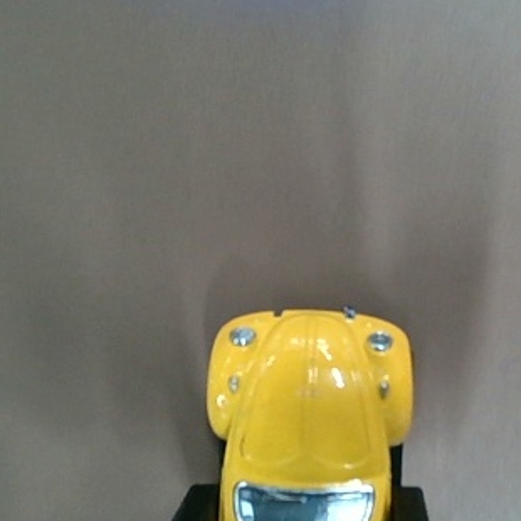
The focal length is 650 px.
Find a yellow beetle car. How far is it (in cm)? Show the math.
Pixel: (308, 394)
Edge pixels: (221, 497), (390, 497)
Span in the image = 390 - 221 = 169 px
Physical span ≈ 3.5 cm
Distance = focal length * physical span / span in the image = 650 * 3.5 / 169 = 13.5 cm
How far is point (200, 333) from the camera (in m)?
0.157
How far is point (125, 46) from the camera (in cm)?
14.6
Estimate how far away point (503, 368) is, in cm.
15.9
